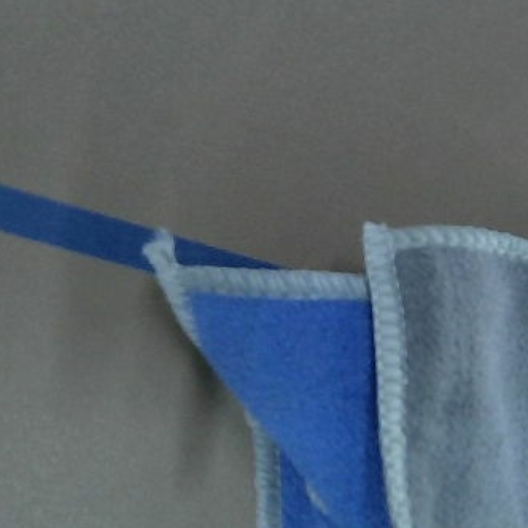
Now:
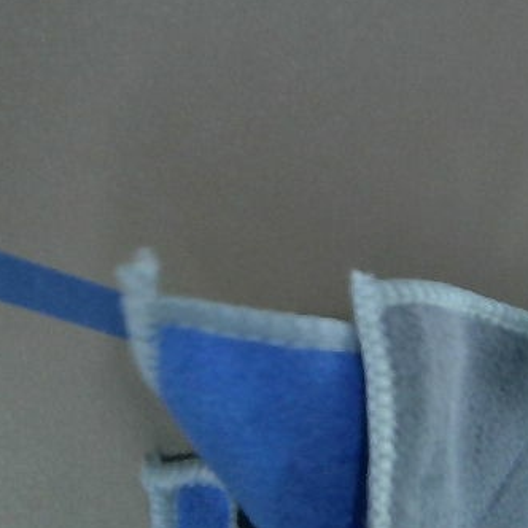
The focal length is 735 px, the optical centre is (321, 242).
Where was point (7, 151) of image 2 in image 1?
[91, 117]
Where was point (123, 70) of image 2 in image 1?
[192, 35]
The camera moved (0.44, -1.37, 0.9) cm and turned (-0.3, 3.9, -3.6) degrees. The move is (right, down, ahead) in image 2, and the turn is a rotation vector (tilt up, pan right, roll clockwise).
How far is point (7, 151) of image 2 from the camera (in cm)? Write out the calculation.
Same point in image 1: (91, 117)
Lens distortion: small
Without the rotation = (91, 117) rotated by (0.3, -3.9, 3.6) degrees = (43, 94)
Disparity in y = 94 - 151 = -57 px
Pixels from centre = 94 - 242 = -148 px
Depth = (focal length * move down - pixels from centre * move ahead) / disparity = (735 * (-1.37) - (-148) * 0.9) / (-57) = (-1006.95 - (-133.2)) / (-57) = -873.75 / (-57) = 15.3 cm
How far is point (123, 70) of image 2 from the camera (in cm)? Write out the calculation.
Same point in image 1: (192, 35)
Lens distortion: small
Without the rotation = (192, 35) rotated by (0.3, -3.9, 3.6) degrees = (153, 19)
Disparity in y = 19 - 70 = -51 px
Pixels from centre = 19 - 242 = -223 px
Depth = (focal length * move down - pixels from centre * move ahead) / disparity = (735 * (-1.37) - (-223) * 0.9) / (-51) = (-1006.95 - (-200.7)) / (-51) = -806.25 / (-51) = 15.8 cm
